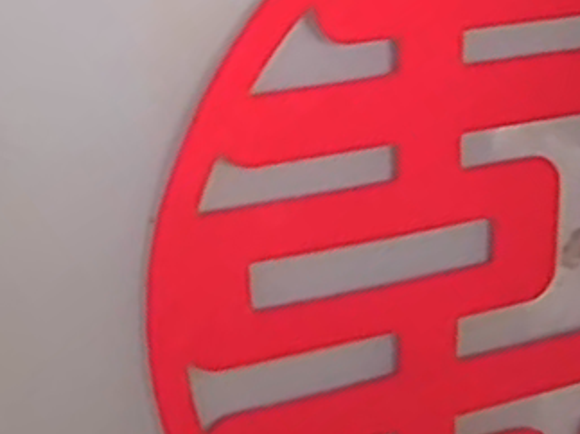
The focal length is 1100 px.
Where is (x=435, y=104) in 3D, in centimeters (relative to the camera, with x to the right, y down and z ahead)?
(4.2, -3.2, 30.9)

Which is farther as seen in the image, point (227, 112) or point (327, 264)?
point (327, 264)

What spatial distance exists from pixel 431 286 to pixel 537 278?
0.121 feet

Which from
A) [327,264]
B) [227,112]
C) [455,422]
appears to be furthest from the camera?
[455,422]

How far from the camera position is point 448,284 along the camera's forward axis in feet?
1.09

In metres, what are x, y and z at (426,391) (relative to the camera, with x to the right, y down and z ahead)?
(0.043, 0.055, 0.344)

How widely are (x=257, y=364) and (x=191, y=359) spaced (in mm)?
20

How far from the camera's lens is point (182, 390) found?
0.31 m

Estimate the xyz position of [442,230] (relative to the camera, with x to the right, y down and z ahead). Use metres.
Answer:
(0.046, 0.004, 0.327)

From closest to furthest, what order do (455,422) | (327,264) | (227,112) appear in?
1. (227,112)
2. (327,264)
3. (455,422)

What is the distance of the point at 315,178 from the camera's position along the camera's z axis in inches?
12.02

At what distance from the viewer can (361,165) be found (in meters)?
0.31

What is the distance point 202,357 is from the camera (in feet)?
1.02

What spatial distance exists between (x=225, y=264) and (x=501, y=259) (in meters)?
0.09

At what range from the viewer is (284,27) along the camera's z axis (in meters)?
0.28

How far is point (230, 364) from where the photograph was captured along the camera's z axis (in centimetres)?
31.5

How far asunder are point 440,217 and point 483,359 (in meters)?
0.06

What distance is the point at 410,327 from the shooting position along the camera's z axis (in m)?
0.33

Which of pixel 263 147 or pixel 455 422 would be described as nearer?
pixel 263 147

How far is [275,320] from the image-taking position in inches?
12.44

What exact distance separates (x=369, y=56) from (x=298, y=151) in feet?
0.11

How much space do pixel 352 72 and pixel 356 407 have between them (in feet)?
0.35

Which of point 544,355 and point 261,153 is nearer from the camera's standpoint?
point 261,153
